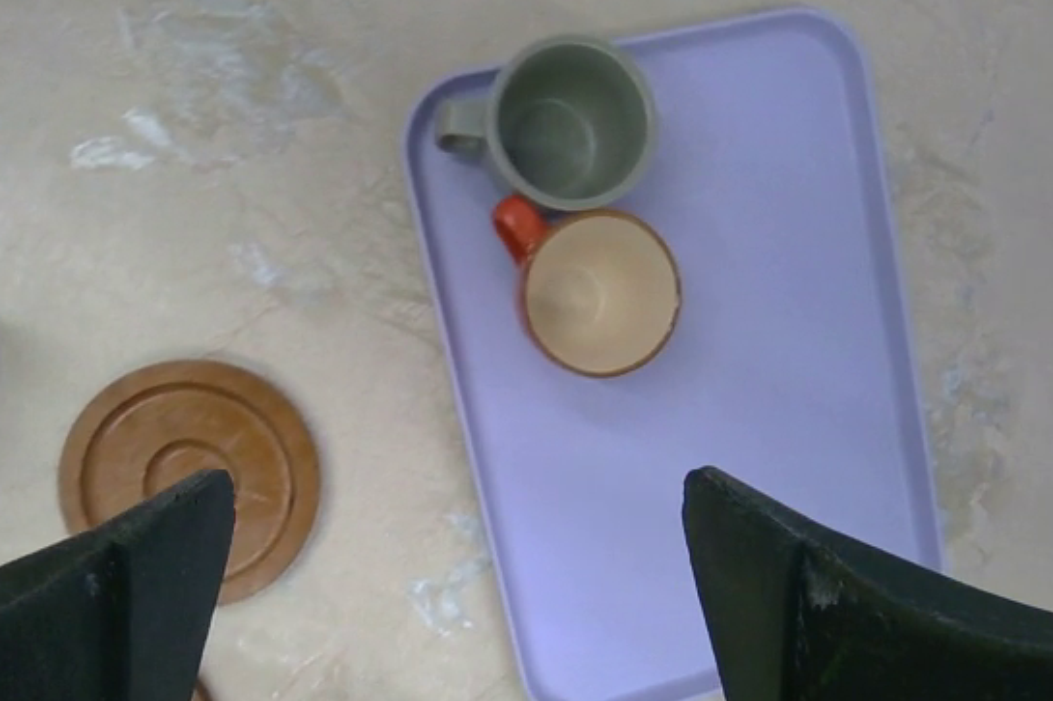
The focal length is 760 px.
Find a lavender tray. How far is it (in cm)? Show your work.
Location: (779, 383)
Edge pixels: (461, 414), (905, 323)
Apparent size = √((905 - 461)² + (414 - 323)²) = 453 px
Actual size ≈ 22.2 cm
Depth = focal length × actual size / apparent size = 760 × 22.2 / 453 = 37.2 cm
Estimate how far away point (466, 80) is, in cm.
32.9
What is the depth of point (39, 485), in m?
0.328
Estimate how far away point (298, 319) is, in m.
0.337
